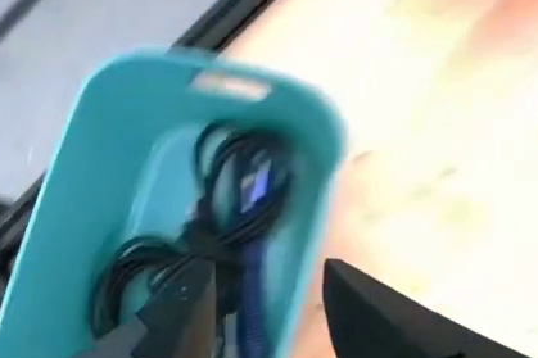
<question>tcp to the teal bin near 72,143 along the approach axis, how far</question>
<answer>I'd say 14.6 centimeters.</answer>
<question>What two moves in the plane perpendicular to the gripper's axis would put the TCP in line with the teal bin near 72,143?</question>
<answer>About 10.3 centimeters to the left and 0.9 centimeters up.</answer>
